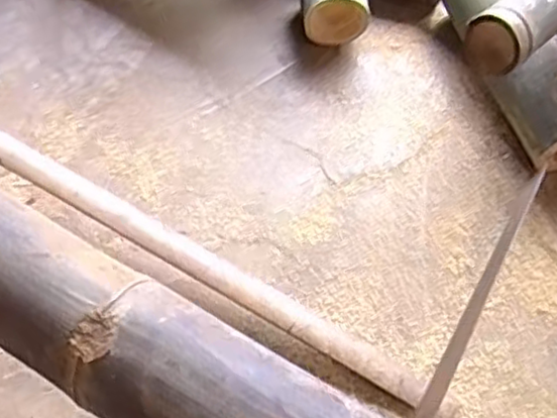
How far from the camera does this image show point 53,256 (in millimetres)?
374

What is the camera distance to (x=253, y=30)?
2.678ft

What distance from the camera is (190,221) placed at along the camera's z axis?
0.68 metres

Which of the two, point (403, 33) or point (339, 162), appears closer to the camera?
point (339, 162)

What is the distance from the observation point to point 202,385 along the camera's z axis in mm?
335

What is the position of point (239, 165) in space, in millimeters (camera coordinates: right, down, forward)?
(-40, -45, 719)

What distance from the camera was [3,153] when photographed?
0.66 meters

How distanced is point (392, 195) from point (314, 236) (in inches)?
3.76

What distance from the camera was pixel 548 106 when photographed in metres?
0.69

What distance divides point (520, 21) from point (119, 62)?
42.6cm

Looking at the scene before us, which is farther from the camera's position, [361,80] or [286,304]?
[361,80]

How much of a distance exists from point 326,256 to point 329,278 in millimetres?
22

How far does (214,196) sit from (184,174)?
0.04 meters

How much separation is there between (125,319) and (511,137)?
0.54 metres

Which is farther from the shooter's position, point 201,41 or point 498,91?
point 201,41

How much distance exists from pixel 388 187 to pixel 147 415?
17.14 inches

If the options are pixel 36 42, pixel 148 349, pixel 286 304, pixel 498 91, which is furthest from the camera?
pixel 36 42

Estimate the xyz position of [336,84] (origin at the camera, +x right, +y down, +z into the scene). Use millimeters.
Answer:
(64, -138, 780)

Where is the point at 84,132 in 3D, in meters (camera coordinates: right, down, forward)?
(-0.205, -0.080, 0.729)

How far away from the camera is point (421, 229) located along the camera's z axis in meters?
0.70

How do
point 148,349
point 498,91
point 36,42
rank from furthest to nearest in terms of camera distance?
point 36,42
point 498,91
point 148,349

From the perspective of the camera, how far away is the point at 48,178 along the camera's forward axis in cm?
65.4

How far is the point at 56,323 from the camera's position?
356 mm
